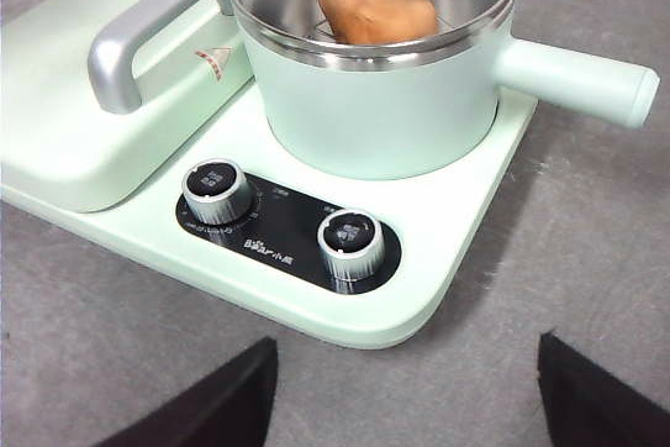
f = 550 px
Say whether the arm needs to shift left or right to align with the orange-brown potato seen at (x=374, y=3). -> left
Must the jaws be moved left so they line up with the dials seen at (x=352, y=237)? Yes or no? -> yes
how far do I still have to push forward to be even with the dials seen at (x=352, y=237) -> about 0.155 m
After a 0.15 m push forward along its pointing axis, is the end effector still shy of the orange-brown potato seen at (x=374, y=3)? Yes or no? -> yes
in the cam frame, jaws up or down toward the orange-brown potato seen at (x=374, y=3) -> up
